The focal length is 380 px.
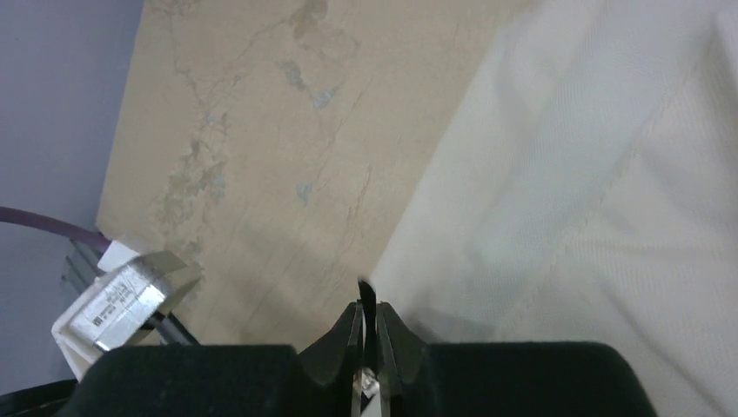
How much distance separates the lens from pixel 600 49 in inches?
6.96

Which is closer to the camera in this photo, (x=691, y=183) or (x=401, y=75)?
(x=691, y=183)

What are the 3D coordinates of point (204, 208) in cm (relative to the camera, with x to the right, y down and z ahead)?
(-16.2, -0.4, 35.7)

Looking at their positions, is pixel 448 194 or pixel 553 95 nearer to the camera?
pixel 553 95

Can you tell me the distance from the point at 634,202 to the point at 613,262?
29 mm

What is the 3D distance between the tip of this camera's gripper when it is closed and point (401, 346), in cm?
5.7

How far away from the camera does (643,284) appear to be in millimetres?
168

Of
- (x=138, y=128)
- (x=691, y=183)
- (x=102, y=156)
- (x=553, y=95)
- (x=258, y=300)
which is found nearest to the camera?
(x=691, y=183)

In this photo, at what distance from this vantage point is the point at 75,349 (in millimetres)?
154

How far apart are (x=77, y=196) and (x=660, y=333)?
24.32 inches

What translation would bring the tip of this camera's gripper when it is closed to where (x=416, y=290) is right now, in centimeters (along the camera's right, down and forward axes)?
(2.7, 1.1, 8.6)

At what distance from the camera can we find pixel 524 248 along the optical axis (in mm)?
200

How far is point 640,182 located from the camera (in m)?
0.17

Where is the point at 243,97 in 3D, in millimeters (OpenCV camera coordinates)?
(-116, -102, 330)

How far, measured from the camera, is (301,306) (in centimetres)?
28.2

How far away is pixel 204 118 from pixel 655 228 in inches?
14.34

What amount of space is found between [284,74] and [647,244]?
0.27 metres

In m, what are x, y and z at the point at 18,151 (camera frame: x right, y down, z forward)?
(-0.416, -0.072, 0.435)

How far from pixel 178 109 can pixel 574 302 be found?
15.56 inches

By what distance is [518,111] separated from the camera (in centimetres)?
19.8

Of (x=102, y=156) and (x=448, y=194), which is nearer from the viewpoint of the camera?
(x=448, y=194)

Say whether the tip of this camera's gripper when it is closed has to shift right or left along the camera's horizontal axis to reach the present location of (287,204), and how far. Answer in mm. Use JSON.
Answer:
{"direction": "left", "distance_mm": 66}

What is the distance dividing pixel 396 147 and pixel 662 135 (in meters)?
0.14

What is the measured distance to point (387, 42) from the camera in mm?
247

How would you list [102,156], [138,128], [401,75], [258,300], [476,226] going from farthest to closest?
[102,156] > [138,128] > [258,300] > [401,75] > [476,226]

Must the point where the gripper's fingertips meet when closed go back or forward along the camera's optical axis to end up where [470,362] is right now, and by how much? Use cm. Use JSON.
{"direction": "back", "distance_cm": 11.3}

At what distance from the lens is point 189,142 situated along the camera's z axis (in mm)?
376
